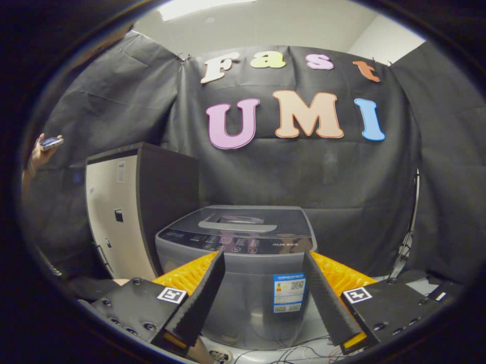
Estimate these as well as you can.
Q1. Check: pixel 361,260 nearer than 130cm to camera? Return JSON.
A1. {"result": true}

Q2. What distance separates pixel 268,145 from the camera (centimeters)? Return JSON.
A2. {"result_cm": 74.2}

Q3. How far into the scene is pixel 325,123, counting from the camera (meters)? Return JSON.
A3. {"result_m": 0.664}

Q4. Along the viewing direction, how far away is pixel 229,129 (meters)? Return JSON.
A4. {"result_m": 0.806}

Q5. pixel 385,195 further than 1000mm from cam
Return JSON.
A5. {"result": false}

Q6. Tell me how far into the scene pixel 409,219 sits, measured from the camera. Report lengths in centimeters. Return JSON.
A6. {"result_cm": 54.0}

